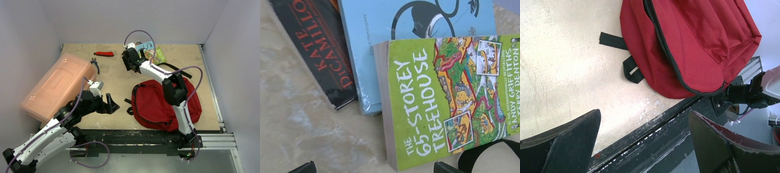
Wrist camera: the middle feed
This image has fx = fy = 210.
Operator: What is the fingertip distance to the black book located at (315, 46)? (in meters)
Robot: 0.136m
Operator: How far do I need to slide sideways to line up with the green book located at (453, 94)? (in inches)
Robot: Right: 3.4in
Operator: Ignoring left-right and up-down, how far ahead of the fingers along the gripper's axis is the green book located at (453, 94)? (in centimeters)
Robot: 9.5cm
